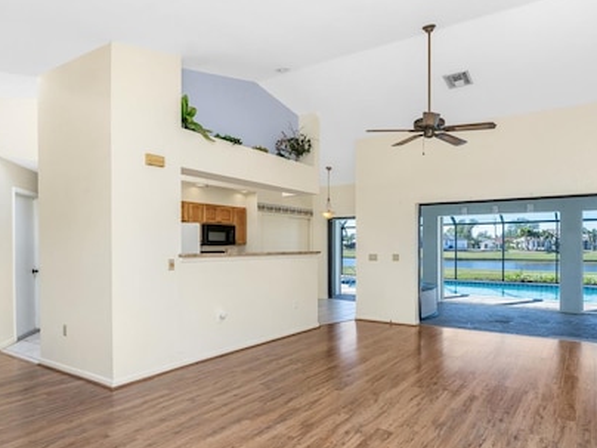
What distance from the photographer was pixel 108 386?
3.81 m

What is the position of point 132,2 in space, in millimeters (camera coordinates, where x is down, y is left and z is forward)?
(-1777, 1313, 3517)

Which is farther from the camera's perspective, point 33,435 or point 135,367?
point 135,367

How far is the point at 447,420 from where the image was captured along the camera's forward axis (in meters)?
2.80

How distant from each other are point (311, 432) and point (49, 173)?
3.88m

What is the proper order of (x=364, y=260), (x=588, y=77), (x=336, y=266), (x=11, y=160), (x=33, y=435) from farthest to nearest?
(x=336, y=266)
(x=364, y=260)
(x=11, y=160)
(x=588, y=77)
(x=33, y=435)

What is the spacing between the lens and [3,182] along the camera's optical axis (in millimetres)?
5541

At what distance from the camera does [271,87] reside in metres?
6.25

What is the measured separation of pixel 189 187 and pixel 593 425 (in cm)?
732

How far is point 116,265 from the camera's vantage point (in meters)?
3.89

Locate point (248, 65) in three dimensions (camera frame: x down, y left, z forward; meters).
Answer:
(-1.89, 0.56, 5.06)

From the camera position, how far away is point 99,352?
396cm

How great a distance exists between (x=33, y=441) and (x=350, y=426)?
2128mm

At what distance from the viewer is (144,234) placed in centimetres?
412

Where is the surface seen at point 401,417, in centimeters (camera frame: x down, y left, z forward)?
(147, -78, 289)

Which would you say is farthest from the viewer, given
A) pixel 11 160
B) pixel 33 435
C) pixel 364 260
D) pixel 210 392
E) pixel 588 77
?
pixel 364 260

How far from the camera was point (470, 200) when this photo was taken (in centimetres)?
586

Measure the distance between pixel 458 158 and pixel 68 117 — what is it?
503 cm

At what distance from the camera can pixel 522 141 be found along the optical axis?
548 cm

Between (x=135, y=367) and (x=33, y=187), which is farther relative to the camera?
(x=33, y=187)

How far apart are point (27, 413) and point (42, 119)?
3.06 meters

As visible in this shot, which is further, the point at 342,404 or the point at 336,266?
the point at 336,266

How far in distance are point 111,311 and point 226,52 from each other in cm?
296
